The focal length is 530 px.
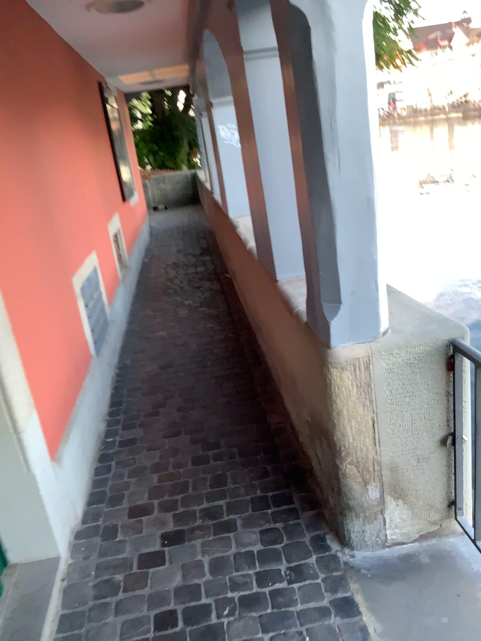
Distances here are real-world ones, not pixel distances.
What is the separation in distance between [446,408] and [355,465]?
34 centimetres

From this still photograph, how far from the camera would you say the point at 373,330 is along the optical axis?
1603mm

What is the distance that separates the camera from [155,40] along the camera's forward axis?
436 cm

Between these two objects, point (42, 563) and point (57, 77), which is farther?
point (57, 77)

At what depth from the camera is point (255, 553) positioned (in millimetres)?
1854

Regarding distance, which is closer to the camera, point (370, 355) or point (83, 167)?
point (370, 355)

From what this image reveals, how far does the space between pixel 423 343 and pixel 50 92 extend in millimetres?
2746

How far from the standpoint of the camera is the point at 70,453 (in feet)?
7.60

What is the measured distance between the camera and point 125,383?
326cm

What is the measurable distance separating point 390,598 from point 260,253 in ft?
4.94

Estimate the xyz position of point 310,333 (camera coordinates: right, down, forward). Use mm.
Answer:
(220, 60, 1649)

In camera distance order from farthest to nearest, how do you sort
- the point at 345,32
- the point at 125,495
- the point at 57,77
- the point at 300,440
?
1. the point at 57,77
2. the point at 125,495
3. the point at 300,440
4. the point at 345,32

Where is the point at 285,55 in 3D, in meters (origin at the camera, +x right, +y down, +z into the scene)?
(0.12, -0.69, 1.43)

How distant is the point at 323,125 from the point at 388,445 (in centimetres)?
101

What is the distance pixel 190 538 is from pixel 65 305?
1318 mm

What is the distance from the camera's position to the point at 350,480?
174 centimetres

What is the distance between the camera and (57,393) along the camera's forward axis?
2258mm

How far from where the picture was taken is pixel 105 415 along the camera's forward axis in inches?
113

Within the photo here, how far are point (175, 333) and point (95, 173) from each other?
1.68 meters

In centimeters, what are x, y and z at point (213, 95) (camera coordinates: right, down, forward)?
(-20, -169, 414)

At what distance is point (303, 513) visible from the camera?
2.03m

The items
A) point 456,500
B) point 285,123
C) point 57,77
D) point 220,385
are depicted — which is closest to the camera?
point 285,123

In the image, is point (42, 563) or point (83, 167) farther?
point (83, 167)
